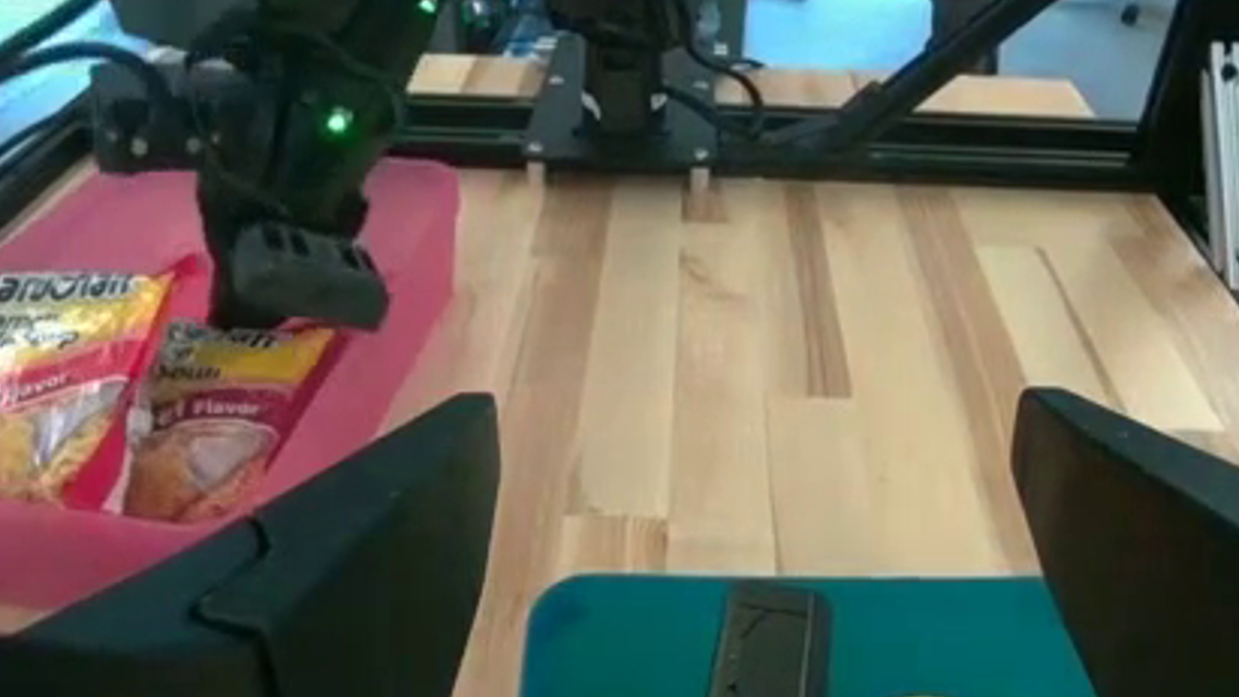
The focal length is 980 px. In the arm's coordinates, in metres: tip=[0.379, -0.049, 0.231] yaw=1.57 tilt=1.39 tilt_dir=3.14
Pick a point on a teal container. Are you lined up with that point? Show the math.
Teal container: pixel (652, 623)
Spot straight below the gripper: below the image
Gap right in the image ≈ -0.017 m
Gap up in the image ≈ 0.122 m
Image right, in the arm's axes = (cos(yaw), sin(yaw)) = (cos(1.57), sin(1.57)) = (0.001, 1.000)
Image up, in the arm's axes = (-sin(yaw), cos(yaw)) = (-1.000, 0.001)
Move = gap right × image right + gap up × image up = -0.017 × (0.001, 1.000) + 0.122 × (-1.000, 0.001) = (-0.122, -0.017) m
Goal = tip + move = (0.379, -0.049) + (-0.122, -0.017) = (0.257, -0.066) m
Length of the move = √((-0.122)² + (-0.017)²) = 0.123 m
Lined up (within 0.02 m)? 0.123 ≥ 0.02, so no
